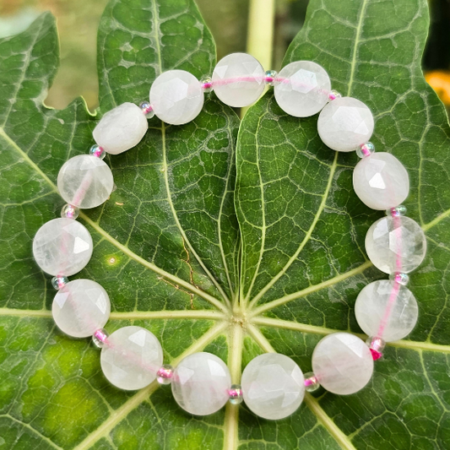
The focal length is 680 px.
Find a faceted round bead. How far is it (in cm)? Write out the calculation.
Pixel: (273, 386)
Endpoints: (264, 354), (281, 418)
Apparent size = √((281 − 264)² + (418 − 354)²) = 66 px
True size ≈ 1.2 cm
Depth = focal length × true size / apparent size = 680 × 1.2 / 66 = 12.4 cm
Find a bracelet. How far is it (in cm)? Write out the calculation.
Pixel: (262, 371)
Endpoints: (40, 262), (421, 232)
Apparent size = √((421 − 40)² + (262 − 232)²) = 382 px
True size ≈ 7.2 cm
Depth = focal length × true size / apparent size = 680 × 7.2 / 382 = 12.8 cm
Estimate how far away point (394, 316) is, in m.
0.124
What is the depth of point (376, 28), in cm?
13.2
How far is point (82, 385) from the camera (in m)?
0.125
